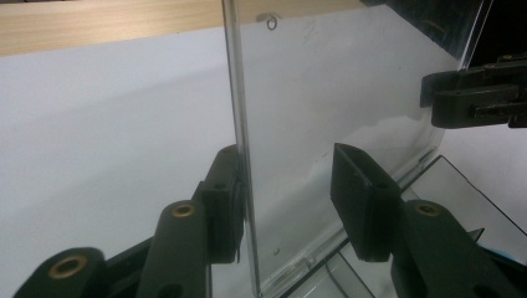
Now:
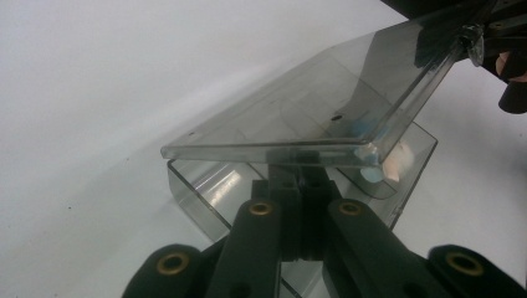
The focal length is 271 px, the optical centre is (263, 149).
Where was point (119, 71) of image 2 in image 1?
[202, 140]
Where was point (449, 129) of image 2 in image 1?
out of view
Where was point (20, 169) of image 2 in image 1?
hidden
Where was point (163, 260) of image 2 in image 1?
on the gripper
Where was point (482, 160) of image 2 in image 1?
out of view
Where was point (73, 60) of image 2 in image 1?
[158, 122]
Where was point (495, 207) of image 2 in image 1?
out of view
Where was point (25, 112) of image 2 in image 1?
[102, 184]
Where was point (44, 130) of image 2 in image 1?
[118, 211]
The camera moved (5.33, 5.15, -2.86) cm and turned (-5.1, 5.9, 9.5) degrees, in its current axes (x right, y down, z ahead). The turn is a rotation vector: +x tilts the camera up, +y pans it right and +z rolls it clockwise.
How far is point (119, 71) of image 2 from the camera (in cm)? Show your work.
In image 1: (202, 140)
Lens distortion: small
With the camera's turn undone = (202, 140) rotated by (5.1, -5.9, -9.5) degrees = (169, 128)
Shift in y = 128 - 71 = 57 px
Pixels from centre = 128 - 149 = -21 px
Depth = (focal length · move down - pixels from centre · move ahead) / shift = (271 · 5.15 - (-21) · (-2.86)) / 57 = (1395.65 - 60.06) / 57 = 1335.59 / 57 = 23.4 cm
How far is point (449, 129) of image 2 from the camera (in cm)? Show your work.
In image 1: out of view, so can't triangulate
Estimated depth ≈ 31.8 cm
